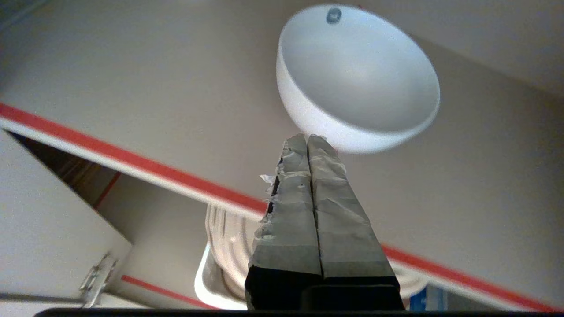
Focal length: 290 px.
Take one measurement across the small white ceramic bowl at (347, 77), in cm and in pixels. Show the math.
Physical span ≈ 11.2 cm
Endpoints: (278, 43), (432, 120)
Span in pixels = √((432 - 278)² + (120 - 43)²) = 172 px
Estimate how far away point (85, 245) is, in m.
0.36
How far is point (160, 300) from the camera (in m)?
0.51
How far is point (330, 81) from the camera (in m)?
0.23
